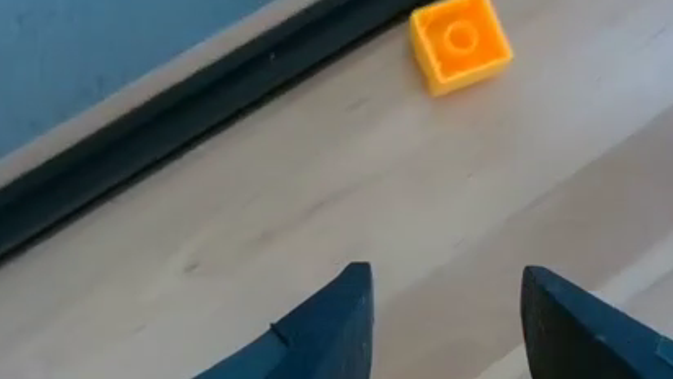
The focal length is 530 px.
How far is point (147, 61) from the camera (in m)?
1.020
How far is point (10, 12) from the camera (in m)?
1.008
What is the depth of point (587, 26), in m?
0.241
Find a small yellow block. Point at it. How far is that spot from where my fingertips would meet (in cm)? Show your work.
Where the fingertips would meet: pixel (445, 290), depth ~ 11.0 cm
Small yellow block: pixel (463, 51), depth ~ 21.9 cm
Ahead = object depth - fingertip depth = 21.9 - 11.0 = 10.9 cm
Right of the fingertips ~ 1.7 cm
Down from the fingertips ~ -8.0 cm
Total distance = sqrt(ahead**2 + right**2 + down**2) = sqrt(10.9**2 + 1.7**2 + (-8.0)**2) = 13.6 cm
